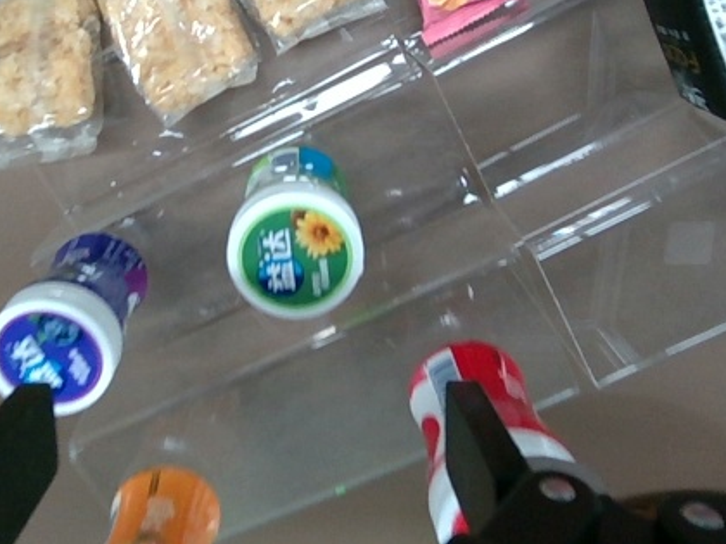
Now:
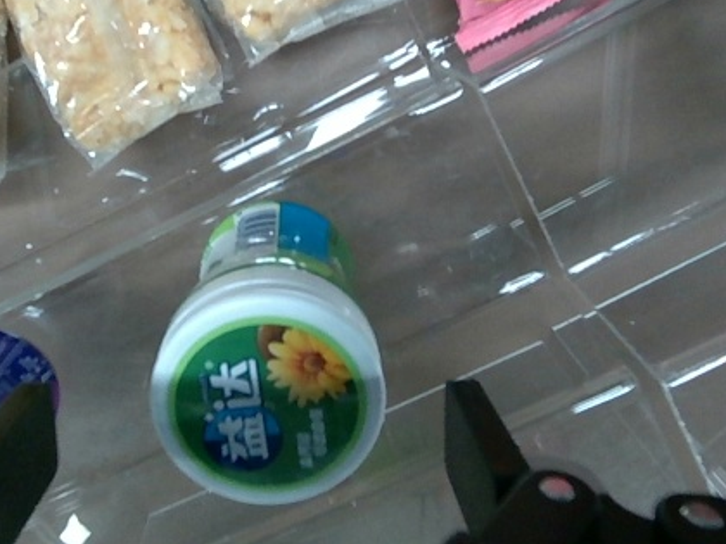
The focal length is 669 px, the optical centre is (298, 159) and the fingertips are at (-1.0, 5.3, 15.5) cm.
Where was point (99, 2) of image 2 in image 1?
[170, 9]
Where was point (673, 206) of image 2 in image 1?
[567, 151]
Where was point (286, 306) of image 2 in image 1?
[305, 200]
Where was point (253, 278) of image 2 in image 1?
[284, 187]
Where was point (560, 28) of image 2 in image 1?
[494, 29]
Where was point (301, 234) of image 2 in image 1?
[314, 164]
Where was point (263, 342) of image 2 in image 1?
[293, 219]
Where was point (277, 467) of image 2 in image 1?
[300, 294]
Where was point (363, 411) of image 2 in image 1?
[350, 261]
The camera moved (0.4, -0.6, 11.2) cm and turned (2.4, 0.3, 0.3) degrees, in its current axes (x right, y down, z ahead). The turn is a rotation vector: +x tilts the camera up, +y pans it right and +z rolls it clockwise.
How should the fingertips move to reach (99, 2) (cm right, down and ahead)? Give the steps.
In image 1: (170, 9)
Lens distortion: small
Corrected for the turn = (170, 9) rotated by (-2.4, -0.3, -0.3) degrees = (167, 39)
Parallax in x = 167 − 99 = 68 px
Pixels from centre = 167 − 298 = -131 px
Depth = (focal length × move right − pixels from centre × move ahead) ÷ parallax = (669 × 0.4 − (-131) × 11.2) ÷ 68 = (267.6 − (-1467.2)) ÷ 68 = 1734.8 ÷ 68 = 25.5 cm
Right of the camera = (x − centre x) × depth ÷ focal length = (99 − 298) × 25.5 ÷ 669 = -7.6 cm
Down from the camera = (y − centre y) × depth ÷ focal length = (2 − 159) × 25.5 ÷ 669 = -6.0 cm
From the fingertips = (right, down, depth) − fingertips = (-7.6, -6.0, 25.5) − (-1.0, 5.3, 15.5) = (-6.6, -11.3, 10.0) cm
Would closing now pinch that exact spot? no
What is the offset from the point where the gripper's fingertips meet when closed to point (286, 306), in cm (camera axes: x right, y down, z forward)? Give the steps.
In image 1: (305, 200)
Lens distortion: small
Corrected for the turn = (305, 200) rotated by (-2.4, -0.3, -0.3) degrees = (302, 228)
Parallax in y = 228 − 306 = -78 px
Pixels from centre = 228 − 159 = 69 px
Depth = (focal length × move down − pixels from centre × move ahead) ÷ parallax = (669 × (-0.6) − 69 × 11.2) ÷ (-78) = (-401.4 − 772.8) ÷ (-78) = -1174.2 ÷ (-78) = 15.1 cm
Right of the camera = (x − centre x) × depth ÷ focal length = (286 − 298) × 15.1 ÷ 669 = -0.3 cm
Down from the camera = (y − centre y) × depth ÷ focal length = (306 − 159) × 15.1 ÷ 669 = 3.3 cm
From the fingertips = (right, down, depth) − fingertips = (-0.3, 3.3, 15.1) − (-1.0, 5.3, 15.5) = (0.7, -2.0, -0.4) cm
Would closing now pinch that exact spot? no
